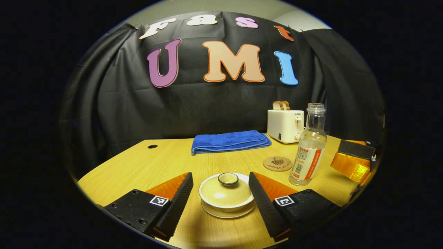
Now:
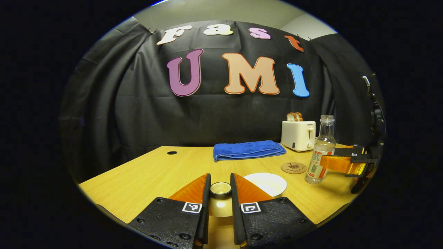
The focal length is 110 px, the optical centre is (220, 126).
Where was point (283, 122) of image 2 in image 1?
[268, 111]
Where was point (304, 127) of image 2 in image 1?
[291, 116]
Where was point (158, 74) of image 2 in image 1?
[139, 67]
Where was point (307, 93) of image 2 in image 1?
[296, 81]
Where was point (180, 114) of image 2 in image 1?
[160, 106]
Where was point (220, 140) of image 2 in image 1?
[202, 131]
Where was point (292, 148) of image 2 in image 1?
[279, 139]
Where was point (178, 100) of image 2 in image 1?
[157, 92]
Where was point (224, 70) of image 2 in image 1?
[204, 58]
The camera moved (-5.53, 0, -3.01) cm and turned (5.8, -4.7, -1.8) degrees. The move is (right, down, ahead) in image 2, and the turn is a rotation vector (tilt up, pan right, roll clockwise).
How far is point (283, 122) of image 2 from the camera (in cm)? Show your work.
Same point in image 1: (268, 111)
Lens distortion: too large to triangulate
Depth by eye: about 59.1 cm
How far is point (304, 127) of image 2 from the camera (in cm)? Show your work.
Same point in image 1: (291, 116)
Lens distortion: too large to triangulate
Depth by eye: about 38.9 cm
